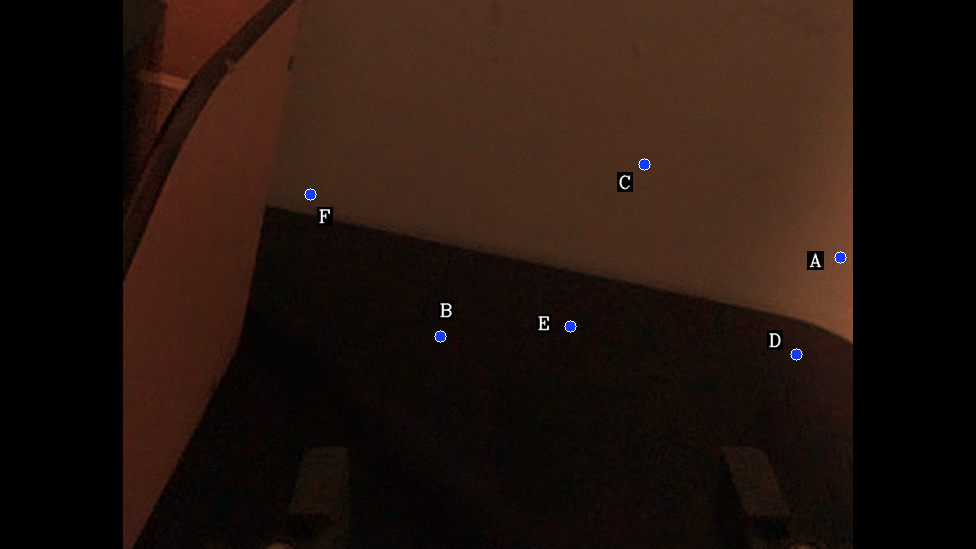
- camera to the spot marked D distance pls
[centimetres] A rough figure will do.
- 43 centimetres
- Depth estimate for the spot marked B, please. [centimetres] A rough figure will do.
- 37 centimetres
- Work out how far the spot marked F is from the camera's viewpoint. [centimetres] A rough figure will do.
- 42 centimetres
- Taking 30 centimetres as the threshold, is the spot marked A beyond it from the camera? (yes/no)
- Yes
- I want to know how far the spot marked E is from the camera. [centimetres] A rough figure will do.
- 40 centimetres
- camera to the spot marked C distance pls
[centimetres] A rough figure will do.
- 42 centimetres
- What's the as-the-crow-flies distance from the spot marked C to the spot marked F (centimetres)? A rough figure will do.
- 15 centimetres
